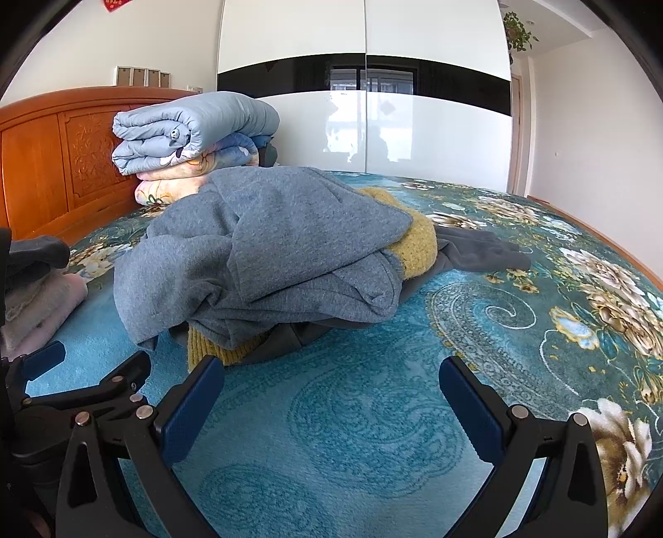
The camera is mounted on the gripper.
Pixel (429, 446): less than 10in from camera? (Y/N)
Y.
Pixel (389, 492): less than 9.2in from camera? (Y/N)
Y.
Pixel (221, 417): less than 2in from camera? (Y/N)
N.
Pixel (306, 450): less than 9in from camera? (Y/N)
Y.
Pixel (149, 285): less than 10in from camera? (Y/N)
Y.
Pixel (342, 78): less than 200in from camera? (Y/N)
Y.
